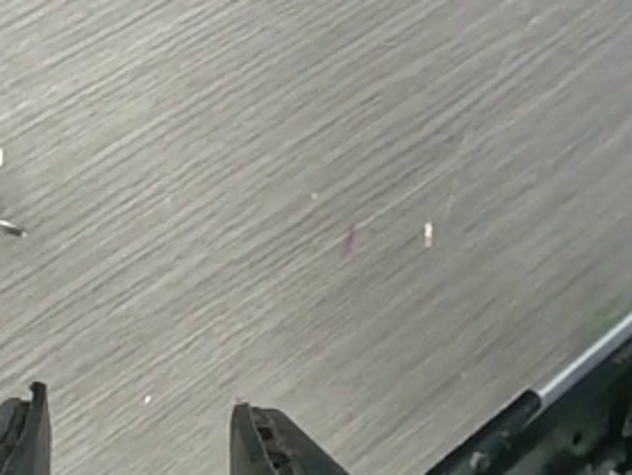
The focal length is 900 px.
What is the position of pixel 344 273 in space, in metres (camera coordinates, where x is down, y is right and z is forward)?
(0.012, 0.008, 0.283)

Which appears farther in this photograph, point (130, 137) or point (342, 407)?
point (342, 407)

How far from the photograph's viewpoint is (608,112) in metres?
0.349

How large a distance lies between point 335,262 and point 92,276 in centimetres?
8.4

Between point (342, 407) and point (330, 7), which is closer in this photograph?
point (330, 7)

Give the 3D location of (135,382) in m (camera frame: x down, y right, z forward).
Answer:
(0.040, -0.050, 0.242)

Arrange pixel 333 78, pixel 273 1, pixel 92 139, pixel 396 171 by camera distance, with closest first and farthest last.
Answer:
1. pixel 92 139
2. pixel 273 1
3. pixel 333 78
4. pixel 396 171

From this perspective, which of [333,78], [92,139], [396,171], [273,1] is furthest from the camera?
[396,171]

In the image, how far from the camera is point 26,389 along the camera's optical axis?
0.220 meters

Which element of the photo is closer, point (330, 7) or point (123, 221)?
point (123, 221)

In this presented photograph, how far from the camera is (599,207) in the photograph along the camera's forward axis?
14.33 inches

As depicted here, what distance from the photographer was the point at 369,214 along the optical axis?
28.4cm

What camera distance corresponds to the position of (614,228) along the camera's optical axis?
0.376 metres

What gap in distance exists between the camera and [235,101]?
239 mm

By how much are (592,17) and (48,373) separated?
0.220 metres

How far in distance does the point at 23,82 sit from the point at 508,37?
0.164 metres

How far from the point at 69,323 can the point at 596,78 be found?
0.693ft

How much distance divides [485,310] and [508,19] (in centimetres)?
10.2

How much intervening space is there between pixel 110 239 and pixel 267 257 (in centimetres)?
5.3

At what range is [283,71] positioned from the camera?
246mm

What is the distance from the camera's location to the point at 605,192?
1.195ft

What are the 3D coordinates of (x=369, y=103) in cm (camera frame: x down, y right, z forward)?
(-3.9, 1.4, 27.0)

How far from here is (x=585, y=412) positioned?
0.384 m
